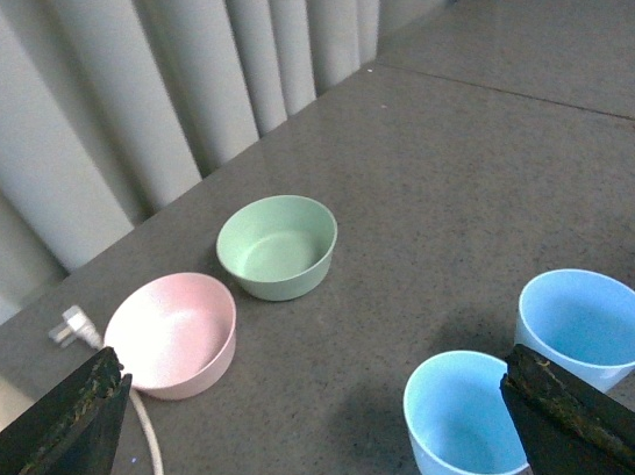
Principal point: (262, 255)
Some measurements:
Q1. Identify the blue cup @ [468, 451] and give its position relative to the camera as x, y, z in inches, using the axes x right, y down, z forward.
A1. (5.7, 5.4, 12.8)

